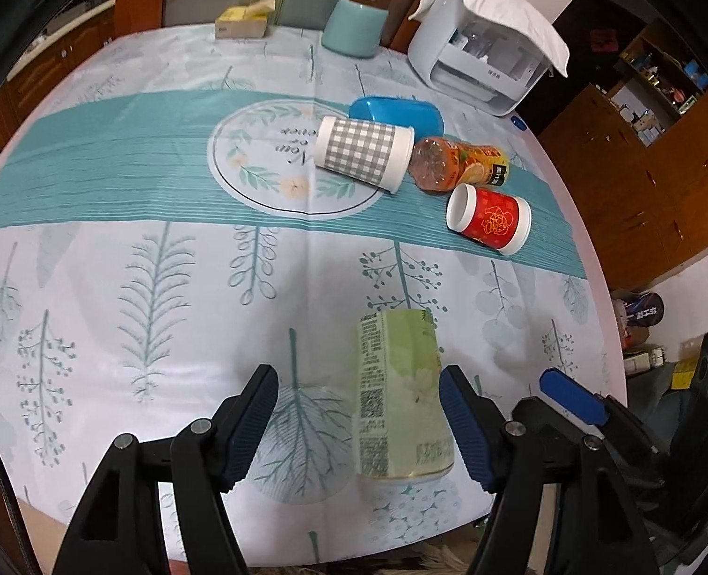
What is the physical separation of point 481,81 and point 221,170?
520 millimetres

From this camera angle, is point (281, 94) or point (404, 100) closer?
point (404, 100)

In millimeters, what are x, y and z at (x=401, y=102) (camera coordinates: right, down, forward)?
(55, -218, 284)

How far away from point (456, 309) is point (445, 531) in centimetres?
21.0

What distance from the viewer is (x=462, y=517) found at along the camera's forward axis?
7.13 inches

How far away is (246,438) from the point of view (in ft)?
0.251

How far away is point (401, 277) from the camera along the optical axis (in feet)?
0.839

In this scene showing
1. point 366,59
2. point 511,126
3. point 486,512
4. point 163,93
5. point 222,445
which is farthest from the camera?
point 511,126

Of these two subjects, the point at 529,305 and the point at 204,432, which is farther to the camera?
the point at 529,305

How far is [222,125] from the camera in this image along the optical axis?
263 mm

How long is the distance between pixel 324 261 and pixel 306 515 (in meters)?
0.199

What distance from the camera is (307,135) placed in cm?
29.2

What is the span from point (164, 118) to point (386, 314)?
0.336 metres

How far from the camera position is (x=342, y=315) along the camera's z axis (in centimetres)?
22.3

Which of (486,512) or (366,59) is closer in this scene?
(486,512)

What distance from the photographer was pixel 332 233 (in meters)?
0.249

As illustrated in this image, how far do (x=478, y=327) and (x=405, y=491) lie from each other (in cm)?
16.7

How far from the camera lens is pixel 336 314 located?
222 millimetres

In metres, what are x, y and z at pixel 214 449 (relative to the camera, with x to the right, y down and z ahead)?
(-0.039, 0.045, 0.065)

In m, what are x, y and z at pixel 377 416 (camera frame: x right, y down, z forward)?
(0.013, 0.072, 0.150)

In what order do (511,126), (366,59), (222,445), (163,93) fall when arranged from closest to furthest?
(222,445), (163,93), (366,59), (511,126)

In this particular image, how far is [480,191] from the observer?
26.5 centimetres

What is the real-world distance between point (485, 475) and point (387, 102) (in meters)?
0.340
